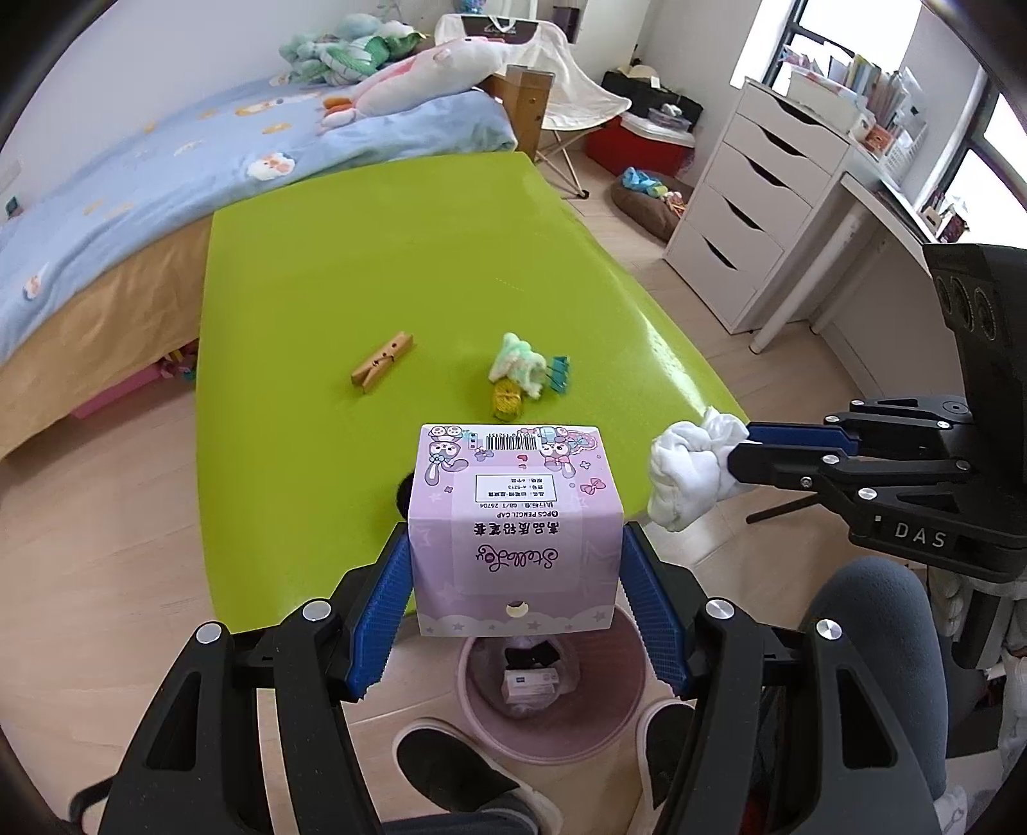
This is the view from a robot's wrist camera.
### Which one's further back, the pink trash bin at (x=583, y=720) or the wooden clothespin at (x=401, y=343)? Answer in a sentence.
Comparing the pink trash bin at (x=583, y=720) with the wooden clothespin at (x=401, y=343), the object at greater depth is the pink trash bin.

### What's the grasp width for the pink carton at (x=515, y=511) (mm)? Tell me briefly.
The pink carton at (x=515, y=511) measures 62 mm across.

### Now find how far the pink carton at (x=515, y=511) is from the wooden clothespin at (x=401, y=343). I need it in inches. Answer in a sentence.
Measured point to point, the wooden clothespin at (x=401, y=343) and the pink carton at (x=515, y=511) are 8.7 in apart.

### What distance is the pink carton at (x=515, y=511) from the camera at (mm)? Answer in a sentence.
The camera is separated from the pink carton at (x=515, y=511) by 112 mm.

